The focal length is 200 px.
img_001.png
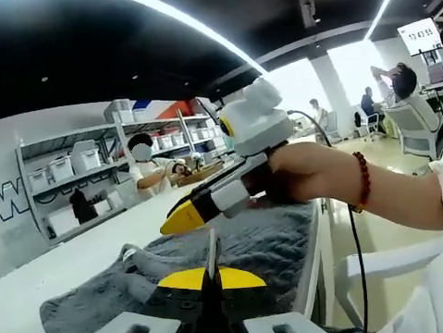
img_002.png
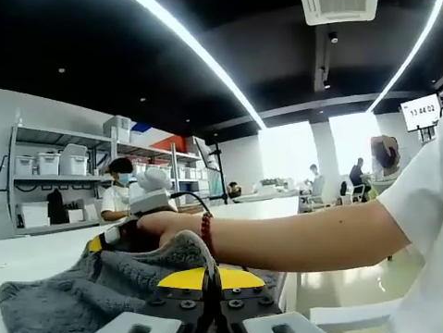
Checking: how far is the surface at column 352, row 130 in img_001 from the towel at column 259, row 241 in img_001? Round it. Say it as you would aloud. Five hundred seventy-seven centimetres
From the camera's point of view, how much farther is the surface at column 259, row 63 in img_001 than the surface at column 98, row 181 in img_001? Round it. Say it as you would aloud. One hundred ninety-eight centimetres
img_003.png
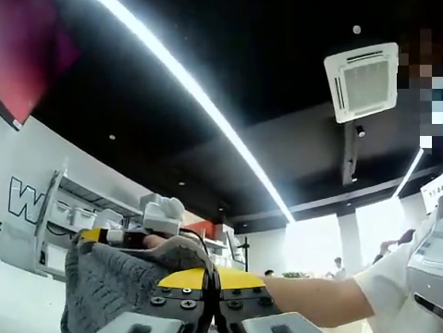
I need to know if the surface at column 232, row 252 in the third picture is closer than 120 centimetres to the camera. Nope
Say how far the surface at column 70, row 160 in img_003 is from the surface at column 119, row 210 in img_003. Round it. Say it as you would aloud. One hundred thirteen centimetres
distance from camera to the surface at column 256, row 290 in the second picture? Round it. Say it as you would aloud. Eight centimetres
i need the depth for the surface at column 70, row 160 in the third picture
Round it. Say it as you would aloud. Two hundred thirty-seven centimetres
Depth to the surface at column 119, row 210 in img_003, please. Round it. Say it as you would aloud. Two hundred sixty-seven centimetres
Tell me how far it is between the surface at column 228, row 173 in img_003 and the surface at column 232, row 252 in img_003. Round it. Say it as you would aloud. One hundred ninety-six centimetres
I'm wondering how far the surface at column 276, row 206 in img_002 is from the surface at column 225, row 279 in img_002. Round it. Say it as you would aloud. One hundred sixteen centimetres
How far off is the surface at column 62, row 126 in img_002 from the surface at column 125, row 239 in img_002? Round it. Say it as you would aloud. Three hundred fourteen centimetres
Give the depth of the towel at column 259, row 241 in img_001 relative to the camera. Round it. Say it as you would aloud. Twenty-six centimetres
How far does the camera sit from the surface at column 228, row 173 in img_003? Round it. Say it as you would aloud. Three hundred ninety-four centimetres
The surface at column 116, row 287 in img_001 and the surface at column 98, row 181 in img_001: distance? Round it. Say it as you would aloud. Two hundred ninety-four centimetres
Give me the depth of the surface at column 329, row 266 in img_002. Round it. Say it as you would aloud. Eighteen centimetres
